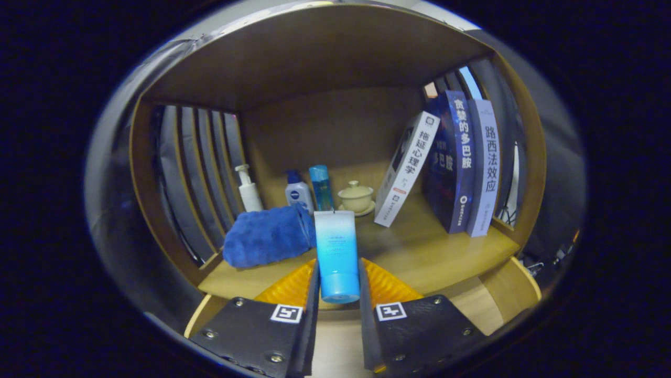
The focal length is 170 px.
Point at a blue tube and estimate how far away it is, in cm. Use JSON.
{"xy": [336, 254], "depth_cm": 13.0}
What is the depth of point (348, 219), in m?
0.14
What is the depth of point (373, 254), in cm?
25.0
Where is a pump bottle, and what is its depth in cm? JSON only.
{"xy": [247, 189], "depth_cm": 36.7}
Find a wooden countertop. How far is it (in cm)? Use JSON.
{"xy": [434, 252], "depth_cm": 22.0}
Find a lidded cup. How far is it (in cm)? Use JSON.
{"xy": [356, 197], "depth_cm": 36.6}
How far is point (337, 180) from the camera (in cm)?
45.7
